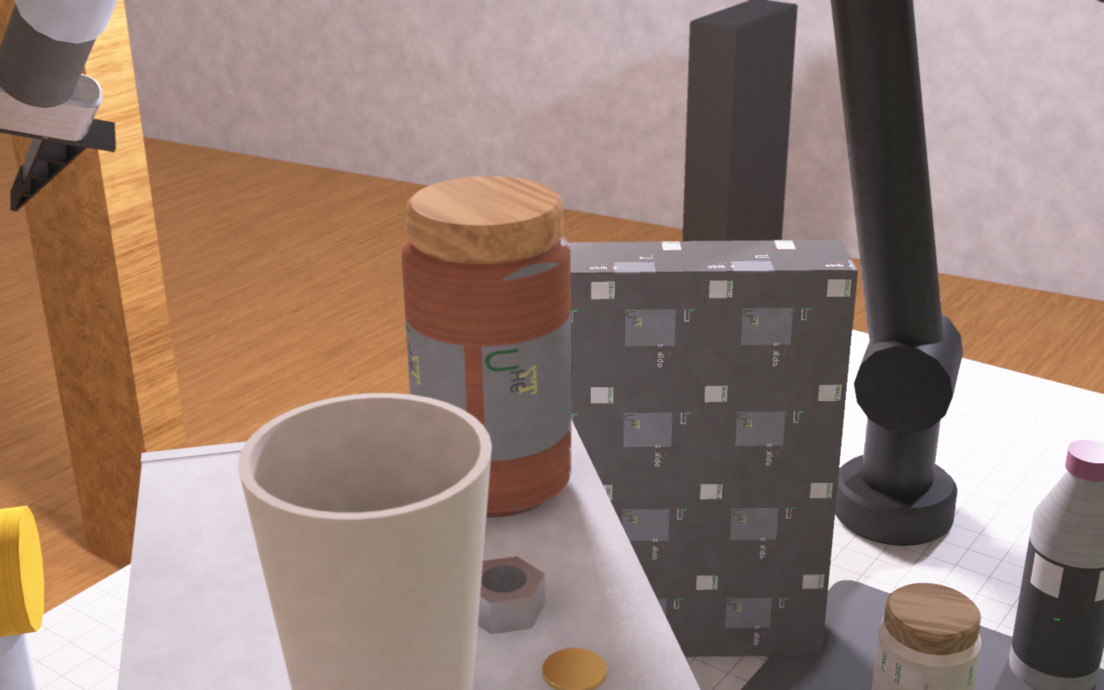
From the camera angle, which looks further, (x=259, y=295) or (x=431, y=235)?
(x=259, y=295)

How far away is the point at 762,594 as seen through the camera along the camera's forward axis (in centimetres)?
93.0

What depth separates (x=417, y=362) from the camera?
0.53 m

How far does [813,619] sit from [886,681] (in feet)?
0.38

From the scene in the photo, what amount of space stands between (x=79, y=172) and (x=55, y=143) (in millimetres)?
1267

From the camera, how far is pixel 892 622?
812 millimetres

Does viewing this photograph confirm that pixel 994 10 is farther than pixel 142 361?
Yes

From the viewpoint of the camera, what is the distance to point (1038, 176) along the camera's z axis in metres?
3.53

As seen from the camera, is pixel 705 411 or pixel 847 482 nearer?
pixel 705 411

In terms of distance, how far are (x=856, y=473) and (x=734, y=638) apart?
8.94 inches

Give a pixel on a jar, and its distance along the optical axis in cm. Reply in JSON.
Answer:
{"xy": [495, 324], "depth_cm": 50.3}

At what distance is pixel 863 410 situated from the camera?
1.04 metres

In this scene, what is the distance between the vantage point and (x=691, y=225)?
302.3 cm

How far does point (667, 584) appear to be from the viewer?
0.93m

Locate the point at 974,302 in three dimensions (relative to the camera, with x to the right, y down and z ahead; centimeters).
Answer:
(110.6, -11.2, 357.8)

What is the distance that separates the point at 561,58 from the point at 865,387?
10.362 feet

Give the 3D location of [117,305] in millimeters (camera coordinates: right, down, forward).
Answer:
(-703, -64, 2210)

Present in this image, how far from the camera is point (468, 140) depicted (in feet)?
14.21
